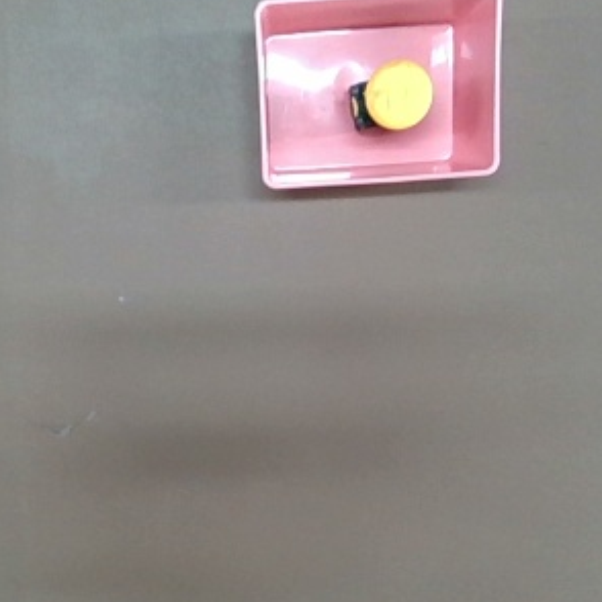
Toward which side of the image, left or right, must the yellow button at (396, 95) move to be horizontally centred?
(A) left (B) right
(A) left
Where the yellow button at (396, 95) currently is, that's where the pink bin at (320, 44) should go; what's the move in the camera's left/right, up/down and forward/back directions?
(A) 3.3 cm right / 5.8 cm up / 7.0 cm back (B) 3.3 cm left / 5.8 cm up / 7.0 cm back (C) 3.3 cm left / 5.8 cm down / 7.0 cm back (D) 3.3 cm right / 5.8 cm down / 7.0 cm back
(D) 3.3 cm right / 5.8 cm down / 7.0 cm back
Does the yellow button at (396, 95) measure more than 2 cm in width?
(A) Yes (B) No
(A) Yes
